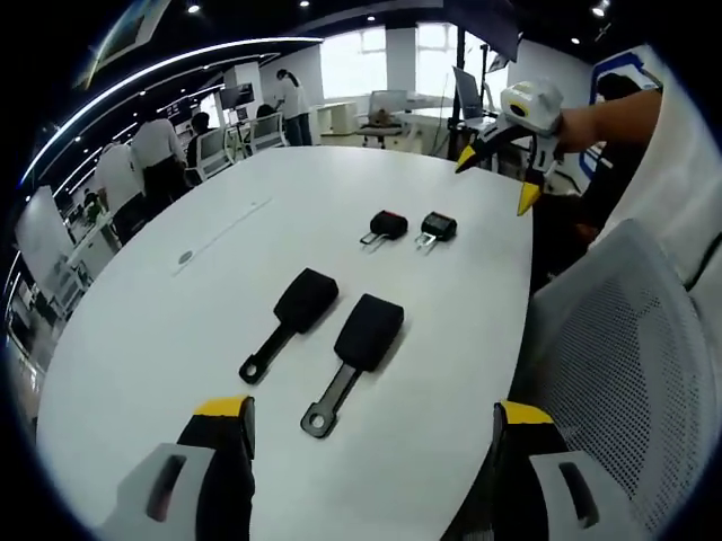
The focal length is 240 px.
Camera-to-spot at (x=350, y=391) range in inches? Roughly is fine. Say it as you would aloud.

Nine inches.

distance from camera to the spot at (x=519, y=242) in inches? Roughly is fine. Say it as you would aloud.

Fourteen inches.

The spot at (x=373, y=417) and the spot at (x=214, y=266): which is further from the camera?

The spot at (x=214, y=266).

